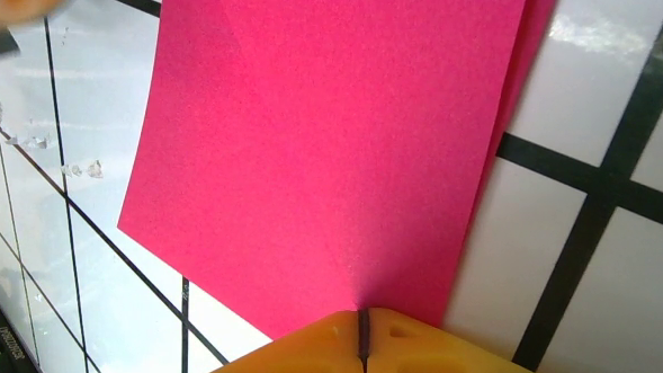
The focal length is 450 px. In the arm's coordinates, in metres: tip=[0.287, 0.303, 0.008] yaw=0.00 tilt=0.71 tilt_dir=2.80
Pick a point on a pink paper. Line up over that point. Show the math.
Pink paper: at (338, 32)
Spot straight below the gripper: (366, 335)
Gap right in the image ≈ -0.003 m
Gap up in the image ≈ 0.060 m
Image right, in the arm's axes = (cos(yaw), sin(yaw)) = (cos(0.00), sin(0.00)) = (1.000, 0.000)
Image up, in the arm's axes = (-sin(yaw), cos(yaw)) = (0.000, 1.000)
Move = gap right * image right + gap up * image up = -0.003 * (1.000, 0.000) + 0.060 * (0.000, 1.000) = (-0.003, 0.060) m
New position = tip + move = (0.287, 0.303) + (-0.003, 0.060) = (0.284, 0.363) m
Distance to move = sqrt((-0.003)^2 + 0.060^2) = 0.060 m
Lined up before moving (within 0.02 m)? 0.060 >= 0.02, so no
